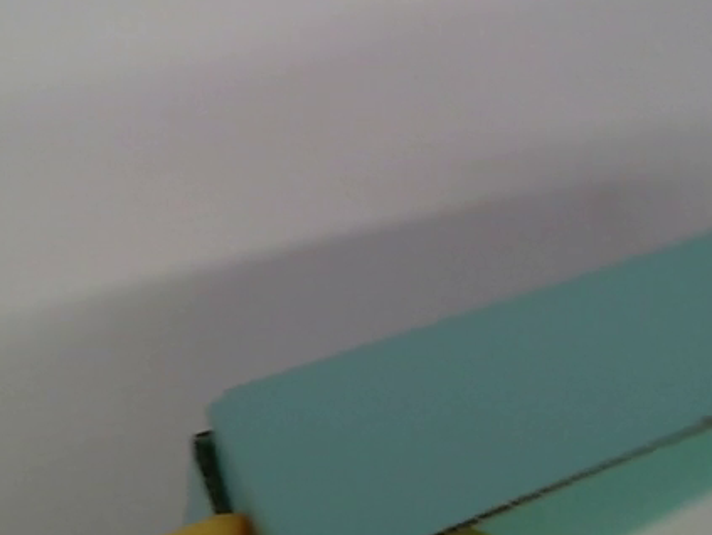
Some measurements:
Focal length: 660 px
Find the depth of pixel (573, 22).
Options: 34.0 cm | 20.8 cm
34.0 cm

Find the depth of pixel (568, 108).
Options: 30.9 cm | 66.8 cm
30.9 cm

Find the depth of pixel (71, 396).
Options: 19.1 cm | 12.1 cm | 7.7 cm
19.1 cm

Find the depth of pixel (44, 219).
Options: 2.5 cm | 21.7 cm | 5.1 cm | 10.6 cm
21.7 cm

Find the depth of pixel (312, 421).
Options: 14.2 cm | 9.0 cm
9.0 cm

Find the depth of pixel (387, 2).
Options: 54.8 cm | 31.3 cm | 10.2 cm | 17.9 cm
31.3 cm

